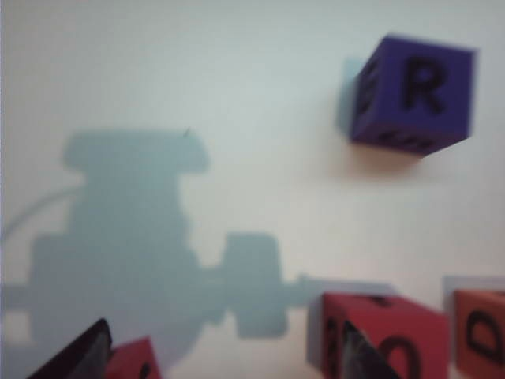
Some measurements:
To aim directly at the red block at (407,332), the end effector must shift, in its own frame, down.
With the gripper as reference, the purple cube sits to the right.
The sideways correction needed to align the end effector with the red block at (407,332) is 7.9 centimetres to the right.
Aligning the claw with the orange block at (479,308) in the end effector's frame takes 13.2 centimetres to the right and 7.6 centimetres down.
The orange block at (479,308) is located 17.2 centimetres from the end effector's fingertips.
